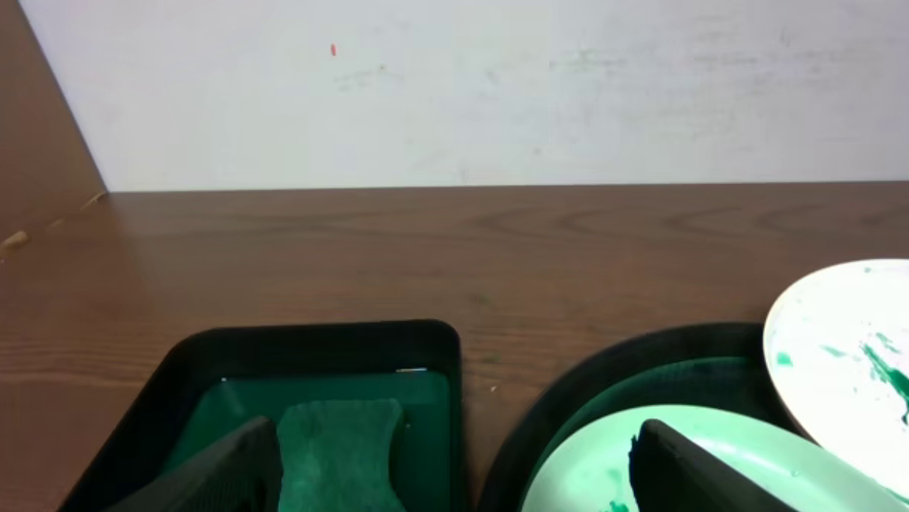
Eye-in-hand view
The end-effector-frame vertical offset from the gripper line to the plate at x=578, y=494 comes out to 14.1 centimeters down.
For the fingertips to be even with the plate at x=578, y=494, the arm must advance 10.4 centimeters.
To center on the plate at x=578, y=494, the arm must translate right.
